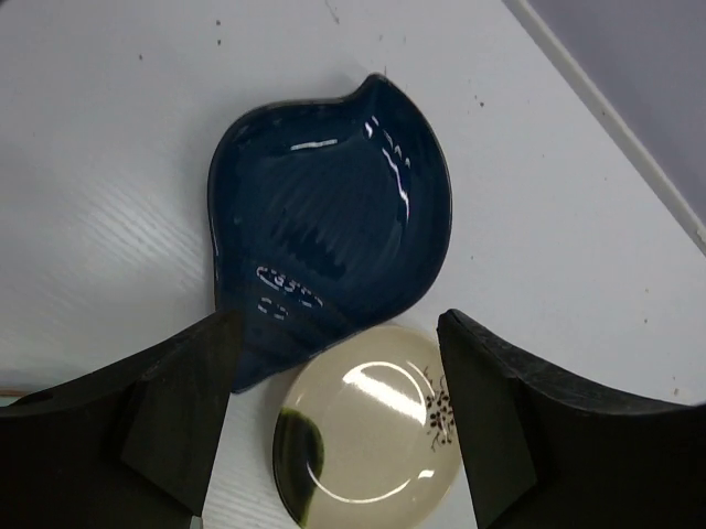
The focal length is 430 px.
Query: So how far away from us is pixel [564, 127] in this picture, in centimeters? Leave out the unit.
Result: 40.0
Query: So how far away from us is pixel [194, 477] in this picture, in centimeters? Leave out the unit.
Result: 11.1
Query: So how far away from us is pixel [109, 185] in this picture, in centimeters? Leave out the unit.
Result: 24.3
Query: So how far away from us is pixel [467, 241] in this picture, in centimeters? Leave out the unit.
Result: 34.7
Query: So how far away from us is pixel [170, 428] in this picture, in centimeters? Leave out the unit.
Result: 9.7
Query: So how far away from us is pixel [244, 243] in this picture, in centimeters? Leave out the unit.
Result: 25.3
